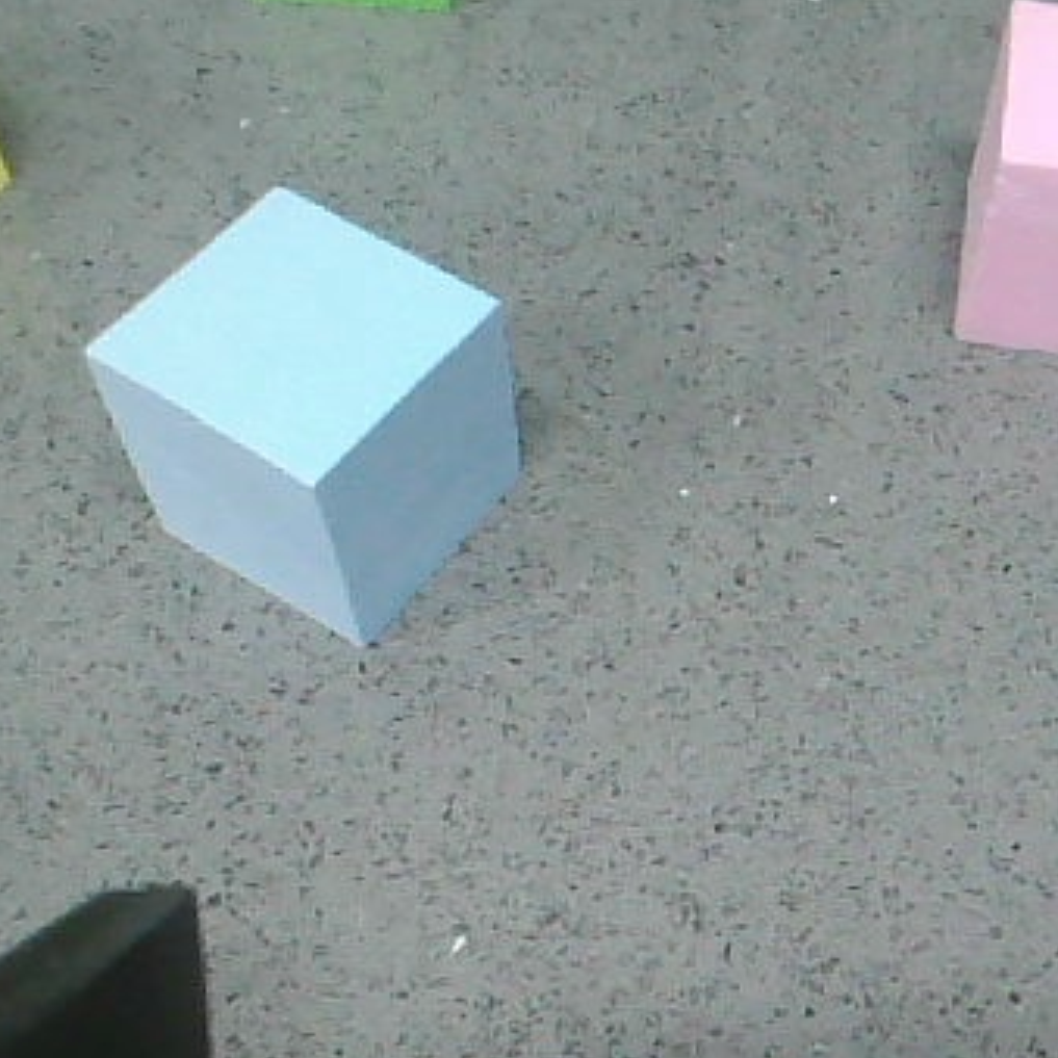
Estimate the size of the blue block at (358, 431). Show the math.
True size ≈ 8.6 cm
Edges: (140, 303), (487, 507)
Size in pixels = √((487 - 140)² + (507 - 303)²) = 403 px
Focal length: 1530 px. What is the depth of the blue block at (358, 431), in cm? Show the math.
Distance = focal length · true size / size in pixels = 1530 · 8.6 / 403 = 32.7 cm
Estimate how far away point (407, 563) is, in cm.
33.9
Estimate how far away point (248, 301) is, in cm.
31.4
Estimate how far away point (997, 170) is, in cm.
35.3
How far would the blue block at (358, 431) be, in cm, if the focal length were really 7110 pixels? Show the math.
Distance = focal length · true size / size in pixels = 7110 · 8.6 / 403 = 151.7 cm
